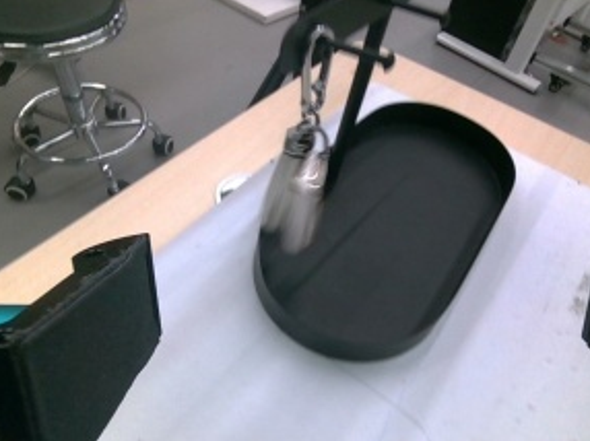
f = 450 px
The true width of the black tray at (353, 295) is 0.138 m.
